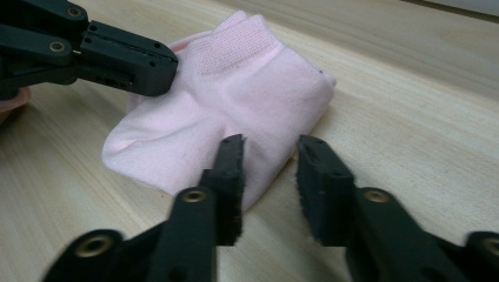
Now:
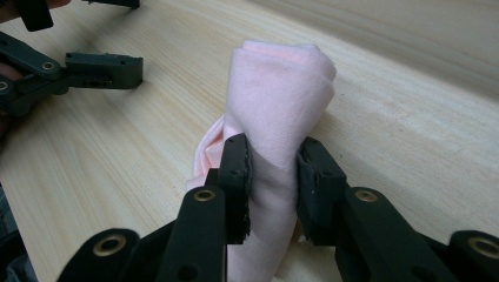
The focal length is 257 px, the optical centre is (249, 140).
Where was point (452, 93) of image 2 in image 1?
[367, 62]
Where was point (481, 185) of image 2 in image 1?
[390, 126]
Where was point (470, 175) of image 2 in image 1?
[381, 120]
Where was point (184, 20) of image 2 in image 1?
[144, 12]
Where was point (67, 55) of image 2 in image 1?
moved
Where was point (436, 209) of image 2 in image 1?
[358, 148]
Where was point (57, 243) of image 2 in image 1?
out of view
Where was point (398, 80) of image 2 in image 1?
[327, 54]
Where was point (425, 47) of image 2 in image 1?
[346, 30]
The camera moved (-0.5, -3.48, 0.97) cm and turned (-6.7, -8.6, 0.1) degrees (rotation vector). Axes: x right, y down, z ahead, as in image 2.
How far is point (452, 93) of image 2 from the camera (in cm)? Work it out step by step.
Match in image 1: (367, 62)
Lens distortion: small
Corrected for the turn = (367, 62) rotated by (6.7, 8.6, -0.1) degrees = (425, 19)
Parallax in y = 19 − 93 = -74 px
Pixels from centre = 19 − 140 = -121 px
Depth = (focal length × move down − pixels from centre × move ahead) / parallax = (257 × (-3.48) − (-121) × 0.97) / (-74) = (-894.36 − (-117.37)) / (-74) = -776.99 / (-74) = 10.5 cm
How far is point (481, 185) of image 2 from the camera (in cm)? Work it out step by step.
Match in image 1: (390, 126)
Lens distortion: small
Corrected for the turn = (390, 126) rotated by (6.7, 8.6, -0.1) degrees = (448, 92)
Parallax in y = 92 − 185 = -93 px
Pixels from centre = 92 − 140 = -48 px
Depth = (focal length × move down − pixels from centre × move ahead) / parallax = (257 × (-3.48) − (-48) × 0.97) / (-93) = (-894.36 − (-46.56)) / (-93) = -847.8 / (-93) = 9.1 cm
